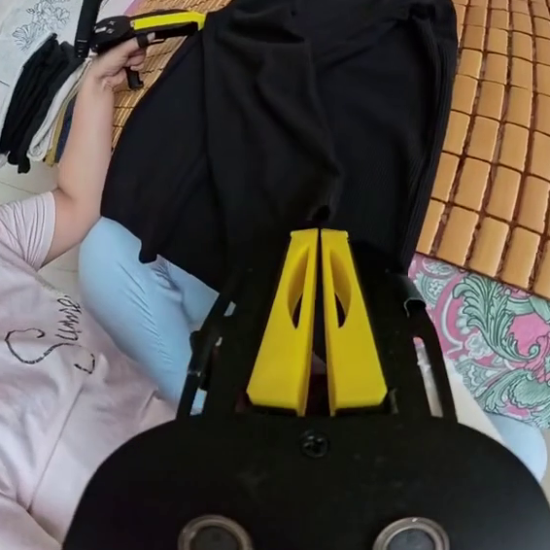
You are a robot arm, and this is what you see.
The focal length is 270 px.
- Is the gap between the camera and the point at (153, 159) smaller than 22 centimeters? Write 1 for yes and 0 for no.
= 0
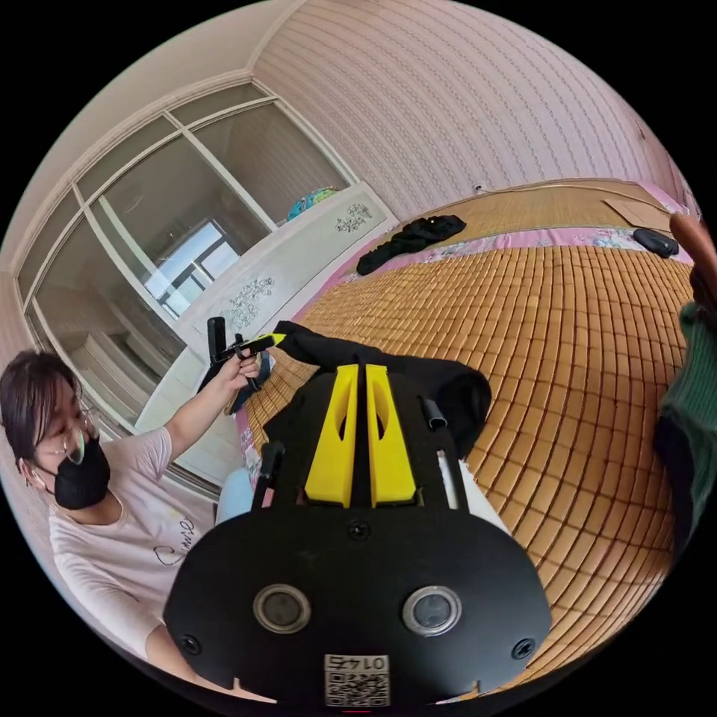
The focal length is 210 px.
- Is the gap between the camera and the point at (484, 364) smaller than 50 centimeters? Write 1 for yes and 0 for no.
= 1
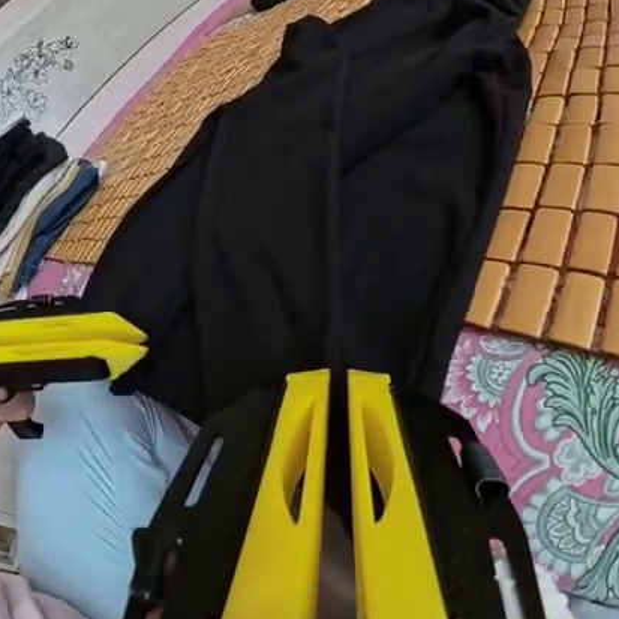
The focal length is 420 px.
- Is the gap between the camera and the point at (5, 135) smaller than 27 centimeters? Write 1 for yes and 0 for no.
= 0
